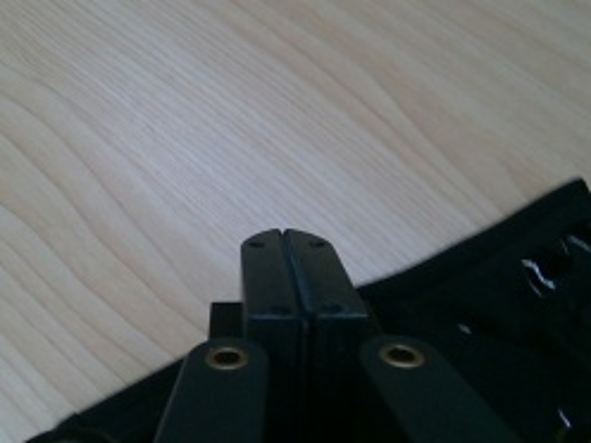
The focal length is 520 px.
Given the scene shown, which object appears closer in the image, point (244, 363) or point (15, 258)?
point (244, 363)

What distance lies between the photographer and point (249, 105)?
203mm

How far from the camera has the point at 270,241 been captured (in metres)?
0.098

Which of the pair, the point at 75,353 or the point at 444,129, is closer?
the point at 75,353

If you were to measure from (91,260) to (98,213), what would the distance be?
18 millimetres

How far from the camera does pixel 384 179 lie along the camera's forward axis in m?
0.193

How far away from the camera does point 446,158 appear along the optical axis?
20.0 cm

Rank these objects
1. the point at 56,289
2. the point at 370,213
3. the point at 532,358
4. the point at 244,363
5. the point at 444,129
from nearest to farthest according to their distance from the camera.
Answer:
the point at 244,363, the point at 532,358, the point at 56,289, the point at 370,213, the point at 444,129

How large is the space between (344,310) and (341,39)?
174mm

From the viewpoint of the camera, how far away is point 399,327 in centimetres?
15.3

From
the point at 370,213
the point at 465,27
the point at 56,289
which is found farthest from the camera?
the point at 465,27

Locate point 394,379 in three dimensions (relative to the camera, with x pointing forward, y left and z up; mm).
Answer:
(65, -12, -20)

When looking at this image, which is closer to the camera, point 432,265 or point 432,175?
point 432,265

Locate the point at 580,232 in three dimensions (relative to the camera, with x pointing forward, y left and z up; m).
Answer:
(0.171, -0.088, -0.003)

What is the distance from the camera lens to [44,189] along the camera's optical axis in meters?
0.177

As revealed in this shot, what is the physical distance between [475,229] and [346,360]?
0.125 meters

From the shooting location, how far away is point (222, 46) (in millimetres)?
217

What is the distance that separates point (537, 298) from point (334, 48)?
4.95 inches

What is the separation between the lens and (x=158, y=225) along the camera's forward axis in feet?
0.574

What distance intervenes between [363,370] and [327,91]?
159 mm

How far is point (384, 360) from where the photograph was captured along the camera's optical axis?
69mm

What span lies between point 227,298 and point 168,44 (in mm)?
115

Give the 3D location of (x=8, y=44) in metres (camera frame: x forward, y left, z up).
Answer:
(0.207, 0.120, 0.075)
